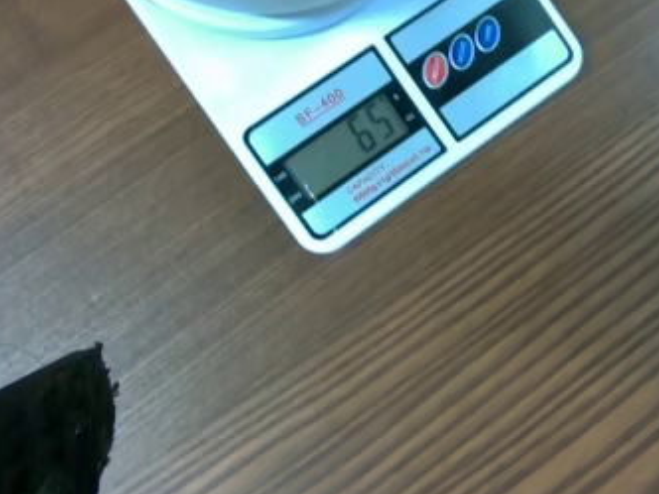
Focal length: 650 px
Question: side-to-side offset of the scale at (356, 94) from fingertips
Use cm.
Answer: left: 3.0 centimetres

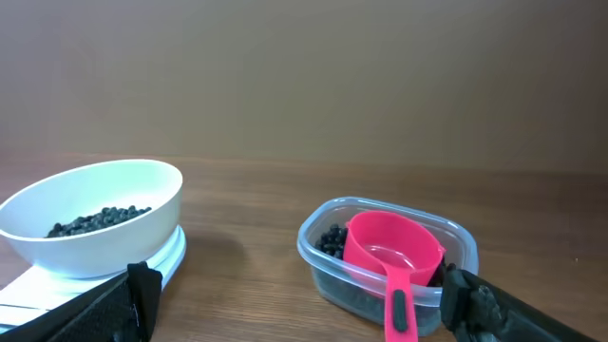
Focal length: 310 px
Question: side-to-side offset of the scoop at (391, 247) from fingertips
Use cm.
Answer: right: 9.4 centimetres

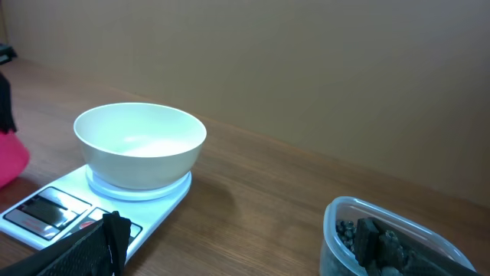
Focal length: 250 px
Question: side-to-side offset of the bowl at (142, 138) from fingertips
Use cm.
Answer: left: 16.6 centimetres

